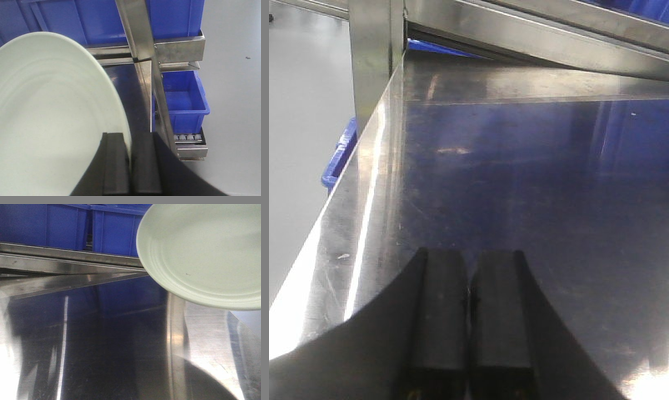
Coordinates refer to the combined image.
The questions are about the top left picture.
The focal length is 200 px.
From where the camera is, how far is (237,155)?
1.091 metres

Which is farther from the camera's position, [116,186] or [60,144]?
[60,144]

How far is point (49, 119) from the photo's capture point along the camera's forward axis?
0.167m

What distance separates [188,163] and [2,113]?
1107 millimetres

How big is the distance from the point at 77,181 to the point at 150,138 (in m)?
0.075

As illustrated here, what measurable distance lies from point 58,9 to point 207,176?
3.341 feet

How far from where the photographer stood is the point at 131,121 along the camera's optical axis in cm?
38.5

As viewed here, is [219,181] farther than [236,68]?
No

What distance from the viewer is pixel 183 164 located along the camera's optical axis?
0.280 feet

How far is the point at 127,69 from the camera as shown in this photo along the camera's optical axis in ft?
1.737

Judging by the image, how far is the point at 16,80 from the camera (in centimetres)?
17.4

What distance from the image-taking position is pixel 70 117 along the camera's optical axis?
0.158m

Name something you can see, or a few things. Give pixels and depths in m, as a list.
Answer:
- steel upright post [137,32]: 0.472 m
- plate [53,122]: 0.165 m

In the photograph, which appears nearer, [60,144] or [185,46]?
[60,144]

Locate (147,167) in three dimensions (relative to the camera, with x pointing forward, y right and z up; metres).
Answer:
(0.087, 0.007, -0.033)

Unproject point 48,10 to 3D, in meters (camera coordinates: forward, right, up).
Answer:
(0.529, -0.213, 0.212)

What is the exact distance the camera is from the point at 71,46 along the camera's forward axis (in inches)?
5.49

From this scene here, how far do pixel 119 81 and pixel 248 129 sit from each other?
101.8 centimetres
